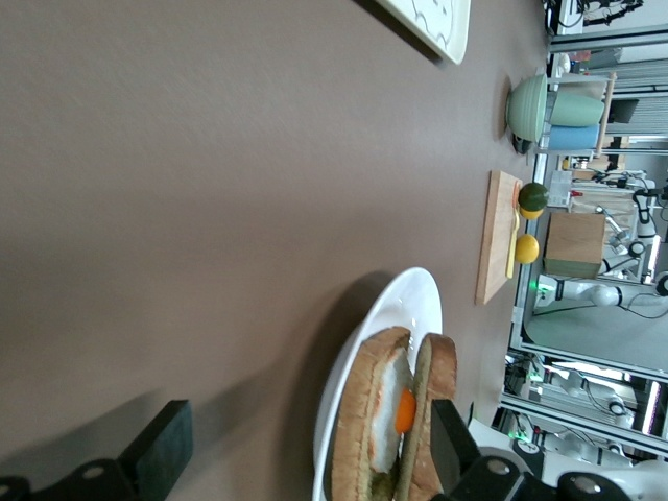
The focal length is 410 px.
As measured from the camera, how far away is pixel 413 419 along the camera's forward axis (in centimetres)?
29.6

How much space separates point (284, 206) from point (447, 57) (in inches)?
10.30

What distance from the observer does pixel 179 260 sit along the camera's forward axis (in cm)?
15.7

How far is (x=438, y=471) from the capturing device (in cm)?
13.5

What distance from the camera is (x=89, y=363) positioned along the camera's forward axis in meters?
0.131

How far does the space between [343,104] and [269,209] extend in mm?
92

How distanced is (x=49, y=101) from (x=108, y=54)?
2.4cm

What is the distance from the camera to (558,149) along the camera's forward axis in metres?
1.043

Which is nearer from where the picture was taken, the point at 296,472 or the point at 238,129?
the point at 238,129

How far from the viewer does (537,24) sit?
3.106ft

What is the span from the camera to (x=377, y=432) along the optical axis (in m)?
0.269

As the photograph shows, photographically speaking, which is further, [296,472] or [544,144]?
[544,144]

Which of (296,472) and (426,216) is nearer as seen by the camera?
(296,472)

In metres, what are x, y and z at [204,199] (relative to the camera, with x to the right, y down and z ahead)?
(-0.054, -0.022, 0.163)

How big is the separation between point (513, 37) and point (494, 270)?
419 millimetres

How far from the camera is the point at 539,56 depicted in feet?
3.415

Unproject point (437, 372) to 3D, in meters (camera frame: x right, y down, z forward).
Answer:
(0.066, 0.077, 0.266)
